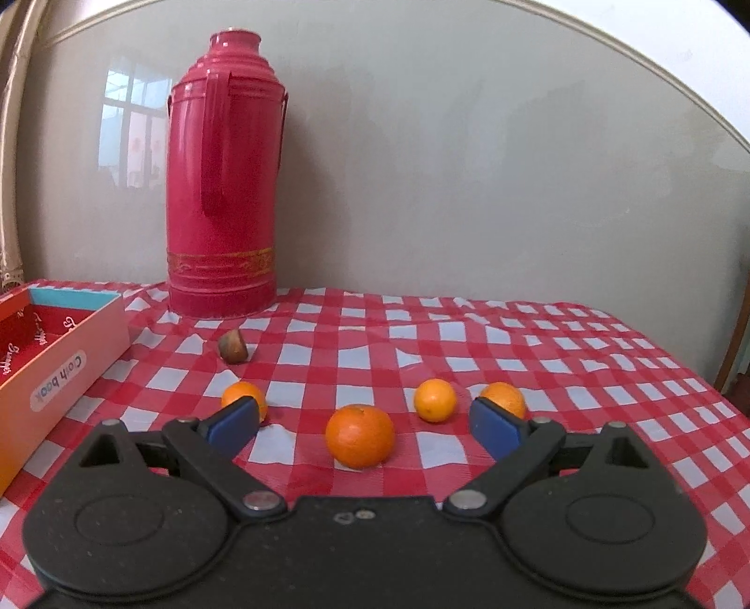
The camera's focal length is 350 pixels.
Query: With the box at 69,362 as the goal, is the required motion of the orange at 360,434 to the left or to the right in the image?
Result: left
Query: Hey, quick question: would the orange at 360,434 be too wide for the gripper if the fingers open to 9.9 centimetres?
Result: No
